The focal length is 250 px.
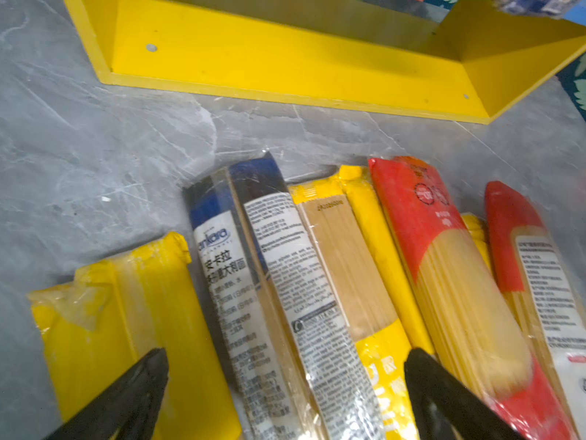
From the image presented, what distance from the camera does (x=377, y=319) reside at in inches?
7.32

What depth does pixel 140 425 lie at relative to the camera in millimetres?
77

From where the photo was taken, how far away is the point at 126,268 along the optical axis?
15.1 cm

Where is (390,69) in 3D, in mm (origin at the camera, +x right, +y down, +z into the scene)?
(136, -196, 346)

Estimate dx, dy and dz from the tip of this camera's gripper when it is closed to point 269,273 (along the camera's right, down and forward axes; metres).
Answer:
(-0.014, -0.018, 0.071)

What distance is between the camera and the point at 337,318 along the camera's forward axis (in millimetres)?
162

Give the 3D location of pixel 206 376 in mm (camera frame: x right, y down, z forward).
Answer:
(-52, 87, 145)

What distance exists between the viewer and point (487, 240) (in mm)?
254

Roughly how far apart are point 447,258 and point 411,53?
0.324 m

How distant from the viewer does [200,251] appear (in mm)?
177

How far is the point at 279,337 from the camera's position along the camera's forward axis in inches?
6.00

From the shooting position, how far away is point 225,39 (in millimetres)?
272

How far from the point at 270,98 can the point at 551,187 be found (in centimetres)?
44.0

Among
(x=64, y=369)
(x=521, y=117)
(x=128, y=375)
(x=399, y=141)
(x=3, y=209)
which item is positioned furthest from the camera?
(x=521, y=117)

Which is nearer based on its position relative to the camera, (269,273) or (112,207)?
(269,273)

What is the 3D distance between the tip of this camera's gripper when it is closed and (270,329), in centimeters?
6.2

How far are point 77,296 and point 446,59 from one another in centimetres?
53.9

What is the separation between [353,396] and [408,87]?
0.354m

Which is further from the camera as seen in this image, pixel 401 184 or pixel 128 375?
pixel 401 184

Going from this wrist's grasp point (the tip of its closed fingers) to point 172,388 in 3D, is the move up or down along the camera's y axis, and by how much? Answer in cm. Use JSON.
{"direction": "down", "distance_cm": 3.7}

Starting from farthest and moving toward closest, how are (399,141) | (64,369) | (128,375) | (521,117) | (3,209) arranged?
(521,117) > (399,141) > (3,209) > (64,369) > (128,375)

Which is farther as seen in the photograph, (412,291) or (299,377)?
(412,291)

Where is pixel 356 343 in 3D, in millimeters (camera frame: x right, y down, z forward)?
(45, 83, 175)

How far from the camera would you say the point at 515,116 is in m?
0.429

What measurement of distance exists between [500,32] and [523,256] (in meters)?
0.323

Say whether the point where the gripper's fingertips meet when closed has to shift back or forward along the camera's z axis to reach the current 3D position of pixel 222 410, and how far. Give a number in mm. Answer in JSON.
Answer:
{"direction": "forward", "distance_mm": 48}

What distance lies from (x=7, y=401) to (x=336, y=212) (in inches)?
9.29
